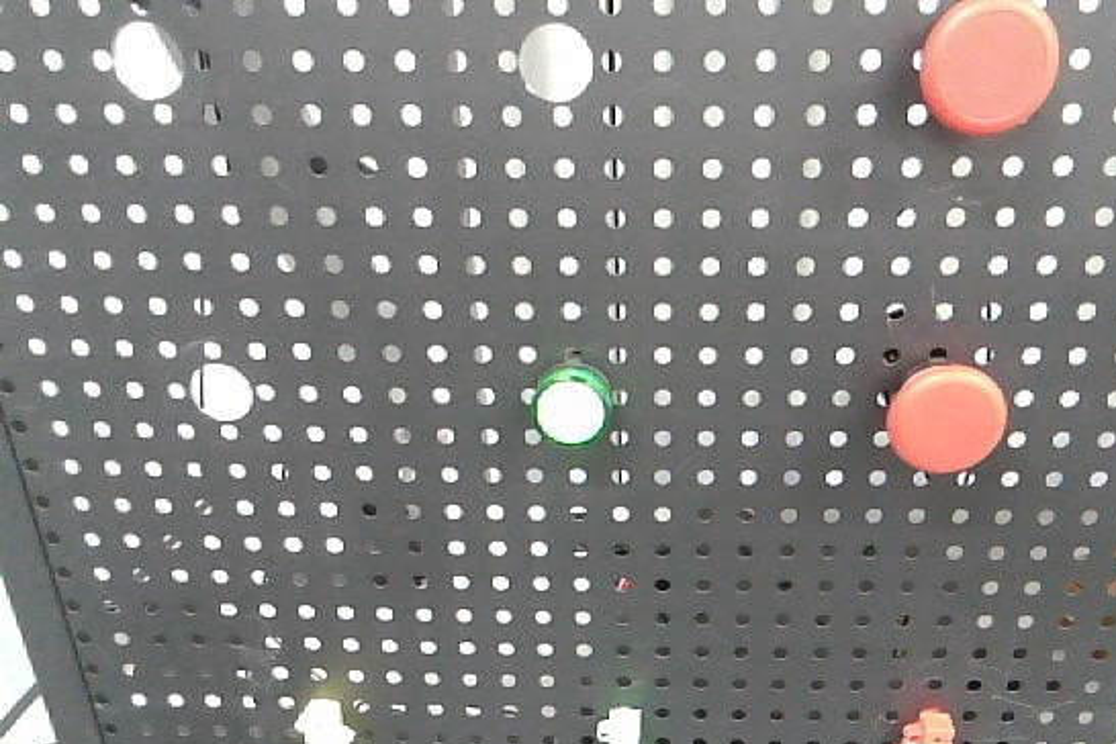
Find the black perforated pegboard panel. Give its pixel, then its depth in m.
(526, 489), 0.375 m
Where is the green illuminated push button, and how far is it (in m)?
(573, 405), 0.345 m
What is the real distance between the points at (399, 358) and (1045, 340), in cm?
22.4
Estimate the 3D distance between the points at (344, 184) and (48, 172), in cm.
9.8
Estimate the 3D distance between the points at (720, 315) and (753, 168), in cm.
4.9
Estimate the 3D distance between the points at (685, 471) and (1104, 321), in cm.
15.3
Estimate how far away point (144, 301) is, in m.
0.350
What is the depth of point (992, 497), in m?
0.372
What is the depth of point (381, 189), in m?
0.328
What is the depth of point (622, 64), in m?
0.309
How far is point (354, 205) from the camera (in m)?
0.330
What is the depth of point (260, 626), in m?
0.411
